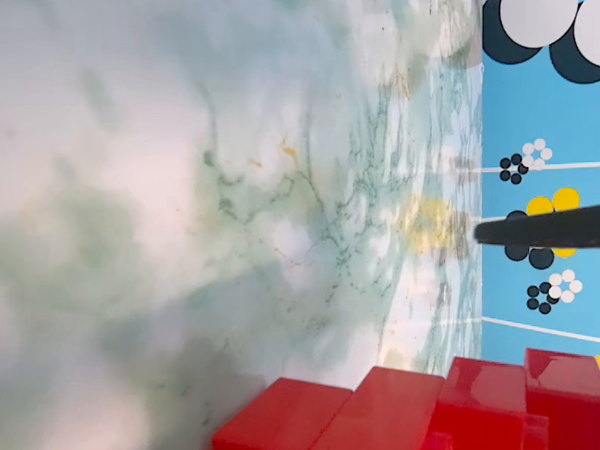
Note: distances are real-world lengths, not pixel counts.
the spot at (70, 278) distance from the spot at (220, 408) ... 5 cm
distant one of the spot at (70, 278), the spot at (220, 408) ... the spot at (220, 408)
the spot at (589, 57) distance to camera ... 58 cm
camera-to-spot at (409, 122) distance ... 27 cm
distance to the spot at (186, 284) minus distance to the spot at (73, 106) ... 2 cm
the spot at (246, 195) z-depth ... 12 cm
Euclidean distance the spot at (186, 284) to the spot at (589, 57) ... 60 cm
